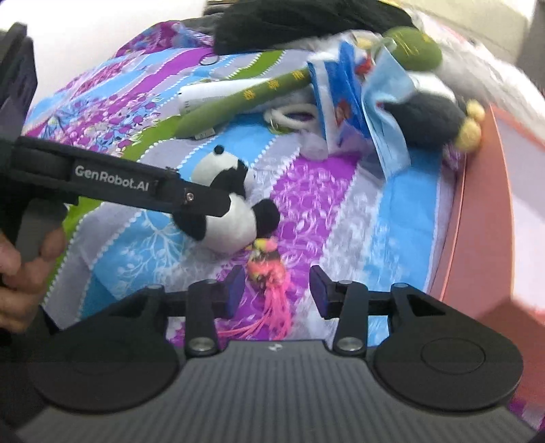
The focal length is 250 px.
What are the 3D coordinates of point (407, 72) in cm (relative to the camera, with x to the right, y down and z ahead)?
(19.6, -20.6, 30.2)

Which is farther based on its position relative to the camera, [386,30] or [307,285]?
[386,30]

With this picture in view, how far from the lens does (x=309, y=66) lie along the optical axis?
0.972 feet

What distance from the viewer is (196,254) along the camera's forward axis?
0.746ft

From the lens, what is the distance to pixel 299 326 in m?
0.188

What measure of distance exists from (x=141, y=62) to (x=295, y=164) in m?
0.587

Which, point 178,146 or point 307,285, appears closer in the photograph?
point 307,285

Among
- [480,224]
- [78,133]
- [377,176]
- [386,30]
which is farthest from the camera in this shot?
[386,30]

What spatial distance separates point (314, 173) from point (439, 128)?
0.582 ft

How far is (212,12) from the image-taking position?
32.08 inches

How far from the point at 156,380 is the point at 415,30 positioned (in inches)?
19.57

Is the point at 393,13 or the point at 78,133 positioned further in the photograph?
the point at 393,13

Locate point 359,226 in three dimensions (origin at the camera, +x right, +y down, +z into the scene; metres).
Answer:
(0.084, 0.016, 0.247)

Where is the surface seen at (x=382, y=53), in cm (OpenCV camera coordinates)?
(12.1, -17.9, 23.0)

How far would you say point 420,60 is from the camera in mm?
286

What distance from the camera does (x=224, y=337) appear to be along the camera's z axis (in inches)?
7.11

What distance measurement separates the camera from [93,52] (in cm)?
85.7

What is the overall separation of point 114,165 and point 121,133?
33.5 cm

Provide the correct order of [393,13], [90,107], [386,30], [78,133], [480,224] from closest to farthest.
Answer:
[480,224] → [78,133] → [90,107] → [386,30] → [393,13]

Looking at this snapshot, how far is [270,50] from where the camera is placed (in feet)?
1.775

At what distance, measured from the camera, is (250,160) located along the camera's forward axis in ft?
1.018

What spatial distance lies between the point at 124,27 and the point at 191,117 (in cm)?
129.5

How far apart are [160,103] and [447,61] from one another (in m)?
0.647
